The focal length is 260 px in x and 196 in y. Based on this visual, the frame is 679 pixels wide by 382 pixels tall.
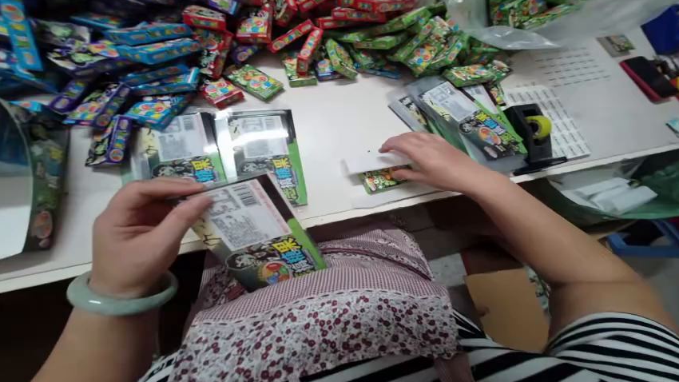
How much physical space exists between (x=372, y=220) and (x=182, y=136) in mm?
346

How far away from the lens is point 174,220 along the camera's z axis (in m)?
0.22

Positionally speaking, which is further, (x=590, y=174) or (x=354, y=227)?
(x=590, y=174)

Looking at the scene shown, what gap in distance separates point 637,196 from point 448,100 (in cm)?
61.5

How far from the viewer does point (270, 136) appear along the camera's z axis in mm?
381

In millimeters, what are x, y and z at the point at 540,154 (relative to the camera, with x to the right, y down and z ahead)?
(340, -80, 397)

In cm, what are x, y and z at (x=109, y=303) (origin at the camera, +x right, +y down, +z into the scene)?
(-16.7, 10.8, 22.3)

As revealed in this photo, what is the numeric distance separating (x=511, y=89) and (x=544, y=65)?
0.16 m

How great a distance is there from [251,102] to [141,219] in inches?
10.81

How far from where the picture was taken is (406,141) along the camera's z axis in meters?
0.31

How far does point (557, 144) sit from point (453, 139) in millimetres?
239

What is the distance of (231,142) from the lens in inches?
14.72

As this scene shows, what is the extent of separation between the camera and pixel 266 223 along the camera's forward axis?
0.26 meters

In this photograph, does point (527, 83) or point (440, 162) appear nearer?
point (440, 162)

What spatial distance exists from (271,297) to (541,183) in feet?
1.80

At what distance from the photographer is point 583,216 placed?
51.6 centimetres

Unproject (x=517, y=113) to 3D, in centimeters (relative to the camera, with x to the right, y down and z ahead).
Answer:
(29.6, -16.9, 38.3)

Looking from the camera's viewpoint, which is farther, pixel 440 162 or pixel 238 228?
pixel 440 162

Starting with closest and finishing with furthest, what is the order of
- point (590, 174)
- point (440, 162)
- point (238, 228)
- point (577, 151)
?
point (238, 228)
point (440, 162)
point (577, 151)
point (590, 174)

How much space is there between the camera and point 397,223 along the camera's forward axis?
536mm

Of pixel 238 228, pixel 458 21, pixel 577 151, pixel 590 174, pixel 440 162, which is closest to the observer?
pixel 238 228

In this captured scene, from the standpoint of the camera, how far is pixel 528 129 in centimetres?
38.4

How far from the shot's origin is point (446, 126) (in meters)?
0.39
